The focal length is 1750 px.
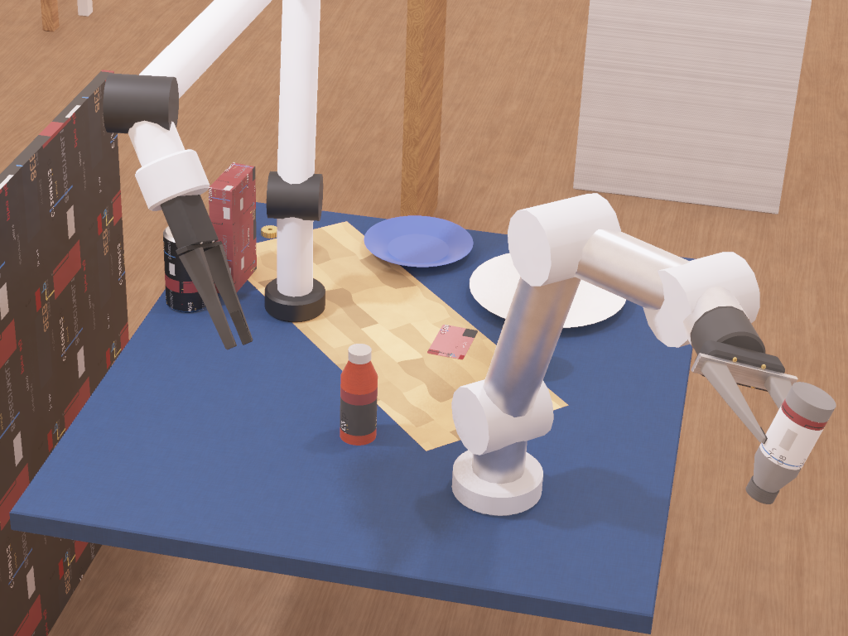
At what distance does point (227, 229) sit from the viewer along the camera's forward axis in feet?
8.428

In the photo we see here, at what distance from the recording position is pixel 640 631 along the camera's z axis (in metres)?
2.037

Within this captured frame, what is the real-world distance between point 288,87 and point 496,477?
0.651 m

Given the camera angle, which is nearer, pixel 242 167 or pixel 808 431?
pixel 808 431

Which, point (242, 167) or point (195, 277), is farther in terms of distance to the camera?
point (242, 167)

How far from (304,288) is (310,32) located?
14.83 inches

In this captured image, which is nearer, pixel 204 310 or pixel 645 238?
pixel 204 310

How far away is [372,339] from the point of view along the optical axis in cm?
253.0

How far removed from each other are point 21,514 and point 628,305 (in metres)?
0.981

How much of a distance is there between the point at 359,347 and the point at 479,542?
12.05 inches

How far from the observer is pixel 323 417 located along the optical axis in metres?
2.351

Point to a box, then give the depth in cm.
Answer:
(236, 219), 257.4 cm

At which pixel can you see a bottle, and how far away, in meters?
[789,440], 1.658 meters

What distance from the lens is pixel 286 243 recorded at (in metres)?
2.518

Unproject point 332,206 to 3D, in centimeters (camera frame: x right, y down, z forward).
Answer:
(-22.5, -27.3, 429.3)

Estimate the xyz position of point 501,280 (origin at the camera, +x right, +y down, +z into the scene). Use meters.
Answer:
(0.119, -0.058, 2.683)

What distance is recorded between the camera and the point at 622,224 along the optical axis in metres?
4.271

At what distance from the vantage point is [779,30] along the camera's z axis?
161.87 inches

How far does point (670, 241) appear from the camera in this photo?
4201 mm
